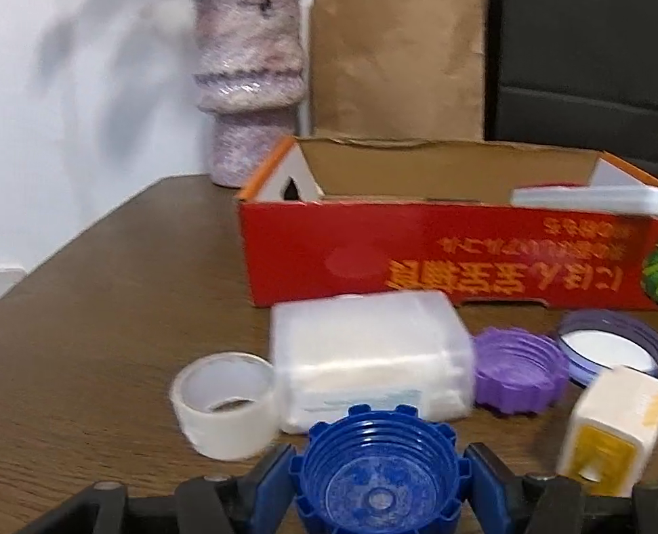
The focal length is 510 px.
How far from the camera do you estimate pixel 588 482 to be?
6.28 inches

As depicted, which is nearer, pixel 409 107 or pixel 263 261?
pixel 263 261

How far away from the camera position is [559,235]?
0.917ft

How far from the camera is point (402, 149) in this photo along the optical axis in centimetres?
48.9

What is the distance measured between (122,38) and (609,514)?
765 millimetres

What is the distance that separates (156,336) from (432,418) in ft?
0.57

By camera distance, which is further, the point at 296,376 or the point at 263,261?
the point at 263,261

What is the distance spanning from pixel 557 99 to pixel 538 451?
434 millimetres

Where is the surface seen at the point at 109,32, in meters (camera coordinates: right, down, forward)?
(-0.325, -0.350, 0.635)

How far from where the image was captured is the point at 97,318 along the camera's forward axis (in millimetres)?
319

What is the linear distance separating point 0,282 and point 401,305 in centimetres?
89.5

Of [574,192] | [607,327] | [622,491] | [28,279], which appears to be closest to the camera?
[622,491]

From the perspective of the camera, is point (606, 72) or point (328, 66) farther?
point (328, 66)

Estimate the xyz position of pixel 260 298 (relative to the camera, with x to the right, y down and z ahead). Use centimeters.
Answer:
(-4.3, 1.9, 31.4)

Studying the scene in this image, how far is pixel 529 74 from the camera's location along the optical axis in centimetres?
49.2

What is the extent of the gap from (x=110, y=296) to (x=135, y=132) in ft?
1.41

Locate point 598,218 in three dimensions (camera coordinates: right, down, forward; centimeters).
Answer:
(16.0, -3.3, 27.2)

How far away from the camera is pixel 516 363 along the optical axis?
0.730 feet

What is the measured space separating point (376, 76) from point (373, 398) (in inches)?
17.98

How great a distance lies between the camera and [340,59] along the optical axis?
1.878 ft

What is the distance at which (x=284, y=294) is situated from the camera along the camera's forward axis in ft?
1.02

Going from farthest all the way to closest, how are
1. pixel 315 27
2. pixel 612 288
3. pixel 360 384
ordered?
1. pixel 315 27
2. pixel 612 288
3. pixel 360 384

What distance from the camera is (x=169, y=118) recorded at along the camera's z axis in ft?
2.23
